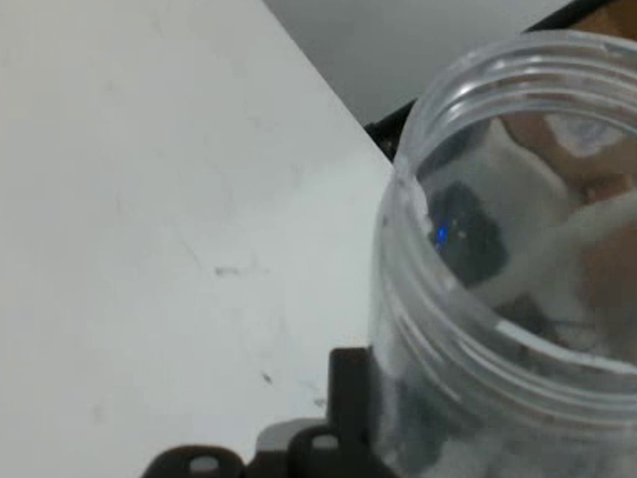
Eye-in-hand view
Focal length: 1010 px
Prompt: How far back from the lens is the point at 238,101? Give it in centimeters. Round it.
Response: Looks like 71 centimeters.

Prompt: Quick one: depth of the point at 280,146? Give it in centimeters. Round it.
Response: 73 centimeters or so.

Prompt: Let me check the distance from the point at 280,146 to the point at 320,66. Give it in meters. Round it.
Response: About 0.54 meters apart.

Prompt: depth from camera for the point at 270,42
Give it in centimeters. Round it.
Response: 78 centimeters from the camera.

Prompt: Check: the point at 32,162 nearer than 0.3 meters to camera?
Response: No

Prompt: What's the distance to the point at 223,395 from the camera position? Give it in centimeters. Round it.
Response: Roughly 57 centimeters.

